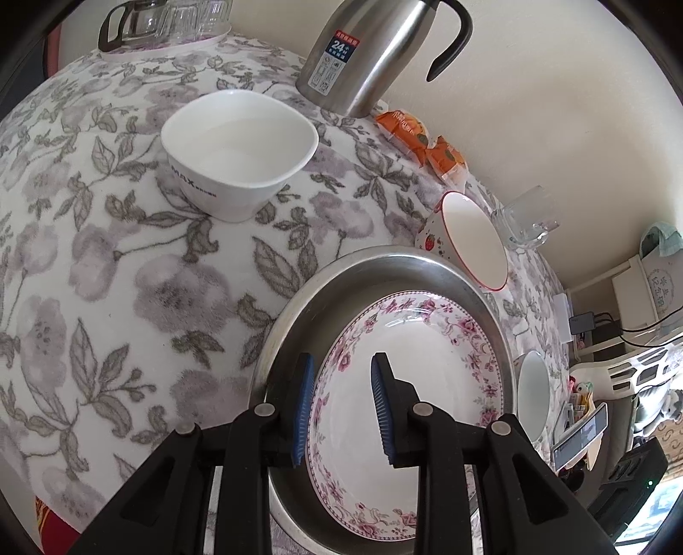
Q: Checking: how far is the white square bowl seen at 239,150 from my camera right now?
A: 0.214 m.
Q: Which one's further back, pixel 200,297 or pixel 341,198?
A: Pixel 341,198.
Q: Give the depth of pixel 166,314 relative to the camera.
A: 0.150 m.
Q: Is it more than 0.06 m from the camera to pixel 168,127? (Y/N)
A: Y.
